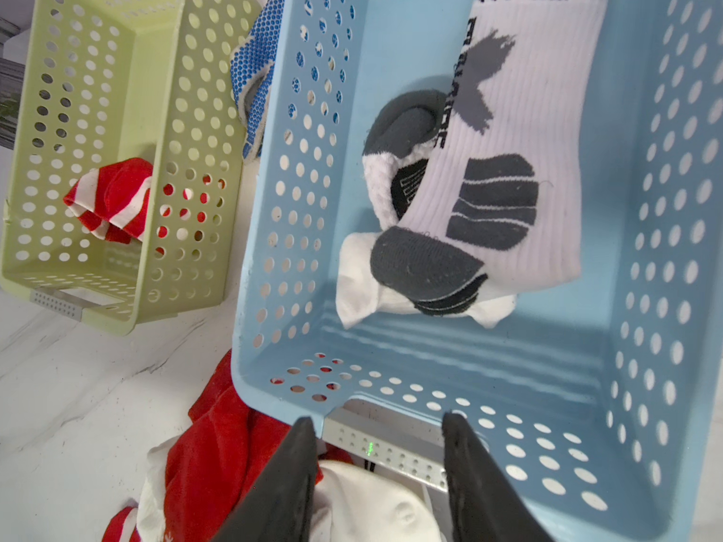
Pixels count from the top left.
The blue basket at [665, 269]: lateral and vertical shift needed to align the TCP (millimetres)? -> 127 right, 18 up
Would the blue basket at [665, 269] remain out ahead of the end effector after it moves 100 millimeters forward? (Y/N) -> N
